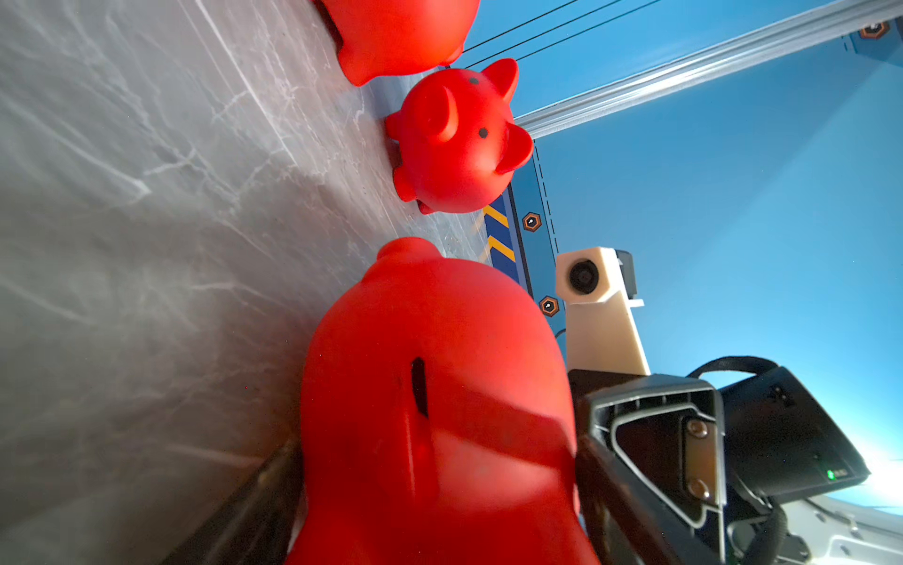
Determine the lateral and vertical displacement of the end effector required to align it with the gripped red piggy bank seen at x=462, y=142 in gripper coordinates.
15 millimetres right, then 67 millimetres up.
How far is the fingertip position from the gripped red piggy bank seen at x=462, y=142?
Approximately 190 millimetres.
